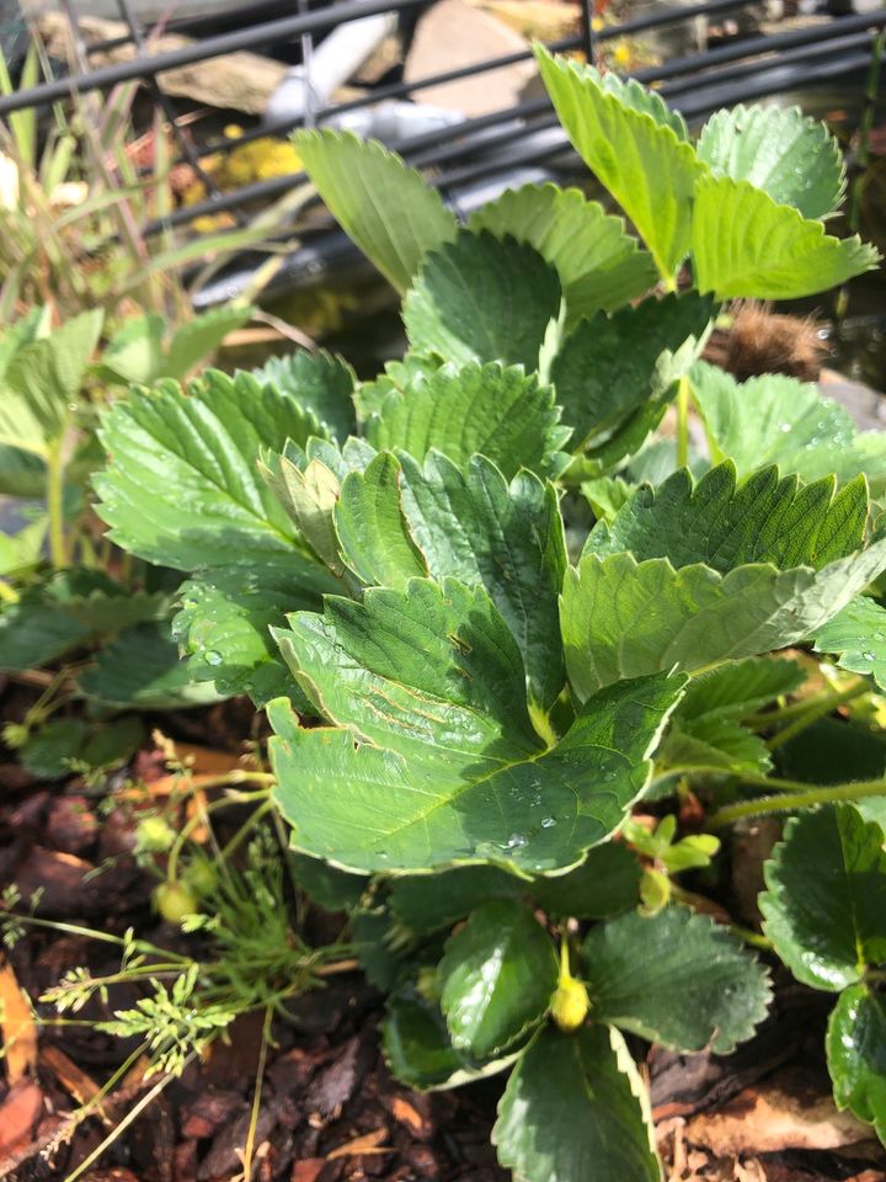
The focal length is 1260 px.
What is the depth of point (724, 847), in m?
0.347
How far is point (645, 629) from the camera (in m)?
0.245
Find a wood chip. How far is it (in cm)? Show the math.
Location: (777, 1121)
Endpoints: (686, 1128), (865, 1125)
Apparent size = √((865 - 686)² + (1128 - 1125)²) = 179 px
Actual size ≈ 4.4 cm
Distance = focal length × actual size / apparent size = 1260 × 4.4 / 179 = 31.0 cm
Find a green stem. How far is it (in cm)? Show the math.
Location: (55, 506)
Endpoints: (54, 443), (58, 569)
Apparent size = √((58 - 54)² + (569 - 443)²) = 126 px
Actual size ≈ 3.9 cm
Distance = focal length × actual size / apparent size = 1260 × 3.9 / 126 = 39.0 cm
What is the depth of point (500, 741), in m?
0.258
